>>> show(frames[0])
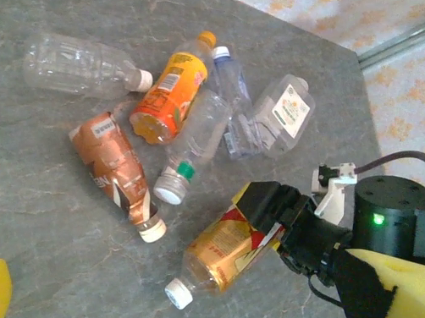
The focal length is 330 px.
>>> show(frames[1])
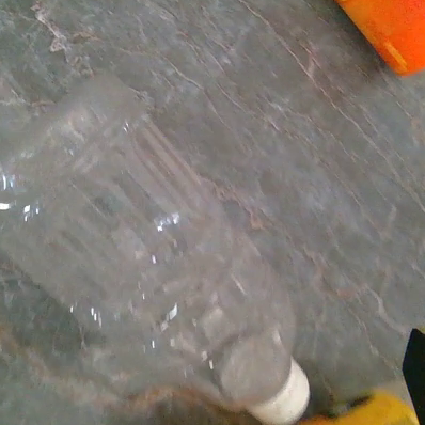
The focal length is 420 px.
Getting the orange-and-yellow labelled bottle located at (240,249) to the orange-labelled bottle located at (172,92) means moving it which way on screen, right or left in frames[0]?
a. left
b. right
a
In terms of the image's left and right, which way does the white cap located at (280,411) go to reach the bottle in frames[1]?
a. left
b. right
a
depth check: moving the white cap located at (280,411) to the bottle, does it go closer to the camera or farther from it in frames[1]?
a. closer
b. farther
a
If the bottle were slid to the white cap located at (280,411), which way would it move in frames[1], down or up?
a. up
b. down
b
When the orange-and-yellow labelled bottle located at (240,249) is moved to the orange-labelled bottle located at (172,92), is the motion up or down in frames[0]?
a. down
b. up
b
